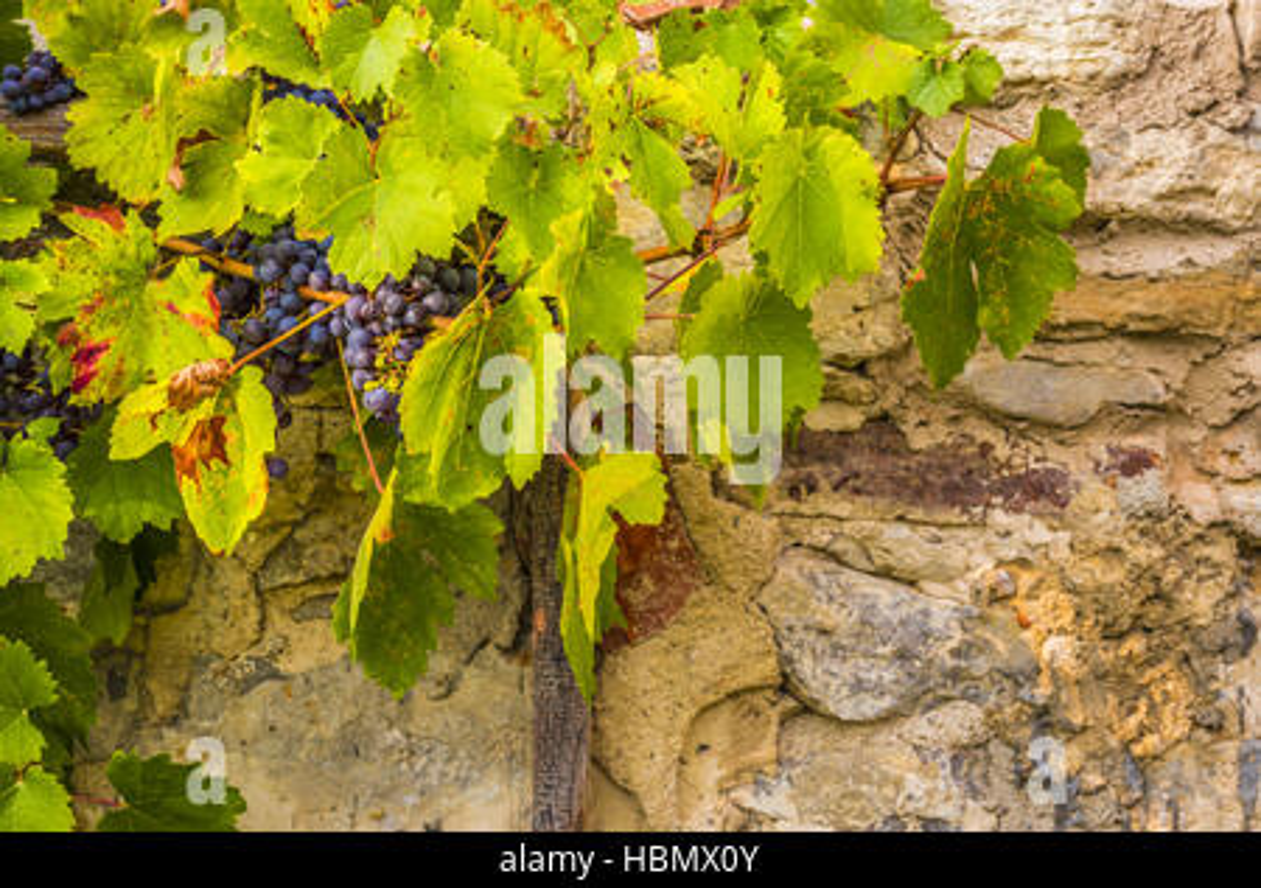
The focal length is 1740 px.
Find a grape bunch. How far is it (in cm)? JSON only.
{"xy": [340, 329], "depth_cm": 105.3}
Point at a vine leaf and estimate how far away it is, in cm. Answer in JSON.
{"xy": [990, 259], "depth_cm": 102.9}
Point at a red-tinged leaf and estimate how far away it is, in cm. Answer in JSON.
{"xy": [127, 309], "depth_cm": 106.0}
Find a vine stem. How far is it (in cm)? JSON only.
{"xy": [360, 421], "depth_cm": 110.7}
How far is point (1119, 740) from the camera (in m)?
1.20
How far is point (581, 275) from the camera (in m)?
0.96
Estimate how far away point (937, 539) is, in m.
1.23
